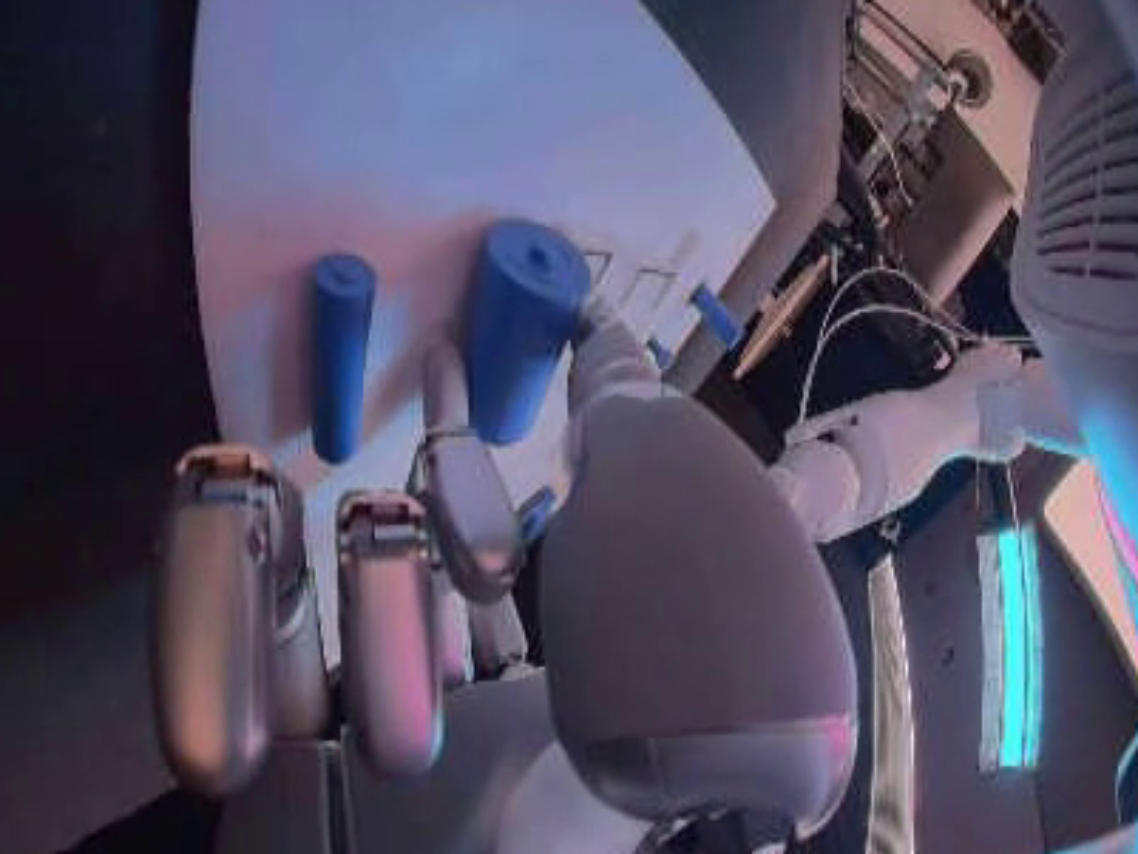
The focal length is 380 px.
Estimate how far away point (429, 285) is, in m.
0.11
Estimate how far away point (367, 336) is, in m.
0.09
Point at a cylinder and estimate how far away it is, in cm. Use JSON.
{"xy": [339, 285], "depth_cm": 7.3}
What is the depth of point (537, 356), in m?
0.12
